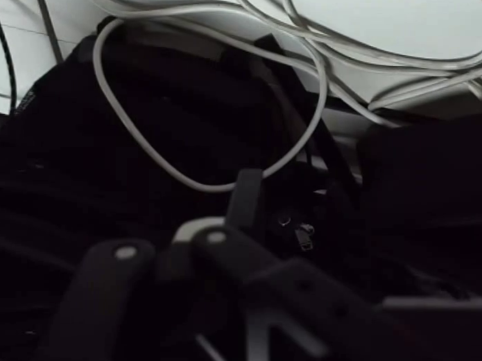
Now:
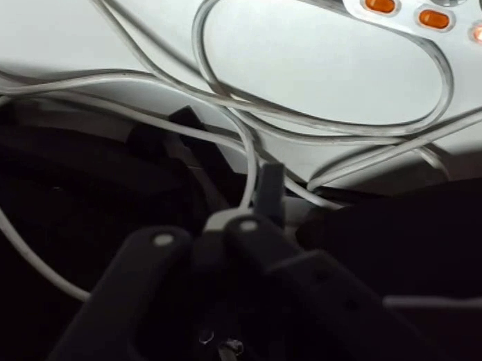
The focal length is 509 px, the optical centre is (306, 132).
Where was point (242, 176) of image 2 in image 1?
[314, 95]
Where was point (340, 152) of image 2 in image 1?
[399, 79]
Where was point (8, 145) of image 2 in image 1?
[125, 61]
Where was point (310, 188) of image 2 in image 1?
[370, 108]
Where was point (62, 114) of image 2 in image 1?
[164, 35]
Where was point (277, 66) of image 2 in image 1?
[350, 5]
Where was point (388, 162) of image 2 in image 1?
[439, 92]
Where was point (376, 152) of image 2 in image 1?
[431, 83]
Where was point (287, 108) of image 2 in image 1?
[356, 41]
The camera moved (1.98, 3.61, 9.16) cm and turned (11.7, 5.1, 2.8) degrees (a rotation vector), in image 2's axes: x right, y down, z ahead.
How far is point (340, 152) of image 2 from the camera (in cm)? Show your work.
Match in image 1: (399, 79)
Lens distortion: small
Without the rotation = (399, 79) rotated by (-11.7, -5.1, -2.8) degrees = (352, 180)
Disparity in y = 180 - 152 = 28 px
Pixels from centre = 180 - 132 = 48 px
Depth = (focal length * move down - pixels from centre * move ahead) / disparity = (509 * 3.61 - 48 * 9.16) / 28 = (1837.49 - 439.68) / 28 = 1397.81 / 28 = 49.9 cm
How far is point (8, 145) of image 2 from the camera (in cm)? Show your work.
Match in image 1: (125, 61)
Lens distortion: small
Without the rotation = (125, 61) rotated by (-11.7, -5.1, -2.8) degrees = (72, 175)
Disparity in x = 72 - 8 = 64 px
Pixels from centre = 72 - 306 = -234 px
Depth = (focal length * move right - pixels from centre * move ahead) / disparity = (509 * 1.98 - (-234) * 9.16) / 64 = (1007.82 - (-2143.44)) / 64 = 3151.26 / 64 = 49.2 cm
